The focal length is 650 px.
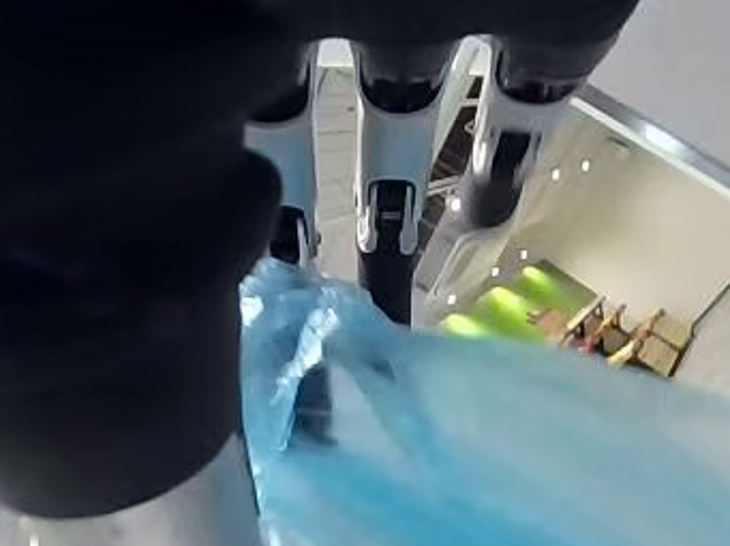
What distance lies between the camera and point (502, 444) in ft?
0.339

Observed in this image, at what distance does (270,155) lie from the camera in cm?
15.2

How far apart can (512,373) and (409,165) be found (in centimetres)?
6.1

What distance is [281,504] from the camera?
0.104 metres

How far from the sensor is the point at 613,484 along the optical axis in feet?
0.330

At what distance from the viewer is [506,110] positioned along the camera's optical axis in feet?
0.511

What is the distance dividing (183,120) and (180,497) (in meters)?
0.035

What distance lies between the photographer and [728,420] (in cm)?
10.8

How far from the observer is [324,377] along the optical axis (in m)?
0.104

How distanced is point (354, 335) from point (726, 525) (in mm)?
80

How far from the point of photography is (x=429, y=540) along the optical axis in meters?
0.096

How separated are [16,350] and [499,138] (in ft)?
0.451

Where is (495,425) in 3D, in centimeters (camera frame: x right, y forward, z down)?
(2.2, 10.5, 2.5)

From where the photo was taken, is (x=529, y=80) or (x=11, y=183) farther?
(x=529, y=80)

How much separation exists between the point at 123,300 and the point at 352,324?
10.3cm

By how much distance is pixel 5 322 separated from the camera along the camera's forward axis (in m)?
0.044

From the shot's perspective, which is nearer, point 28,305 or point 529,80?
point 28,305

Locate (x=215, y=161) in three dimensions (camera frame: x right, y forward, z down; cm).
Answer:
(-1.2, 5.1, -0.8)

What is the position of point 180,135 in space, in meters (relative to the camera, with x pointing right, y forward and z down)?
(-0.013, 0.047, -0.010)

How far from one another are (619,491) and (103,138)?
0.299 feet
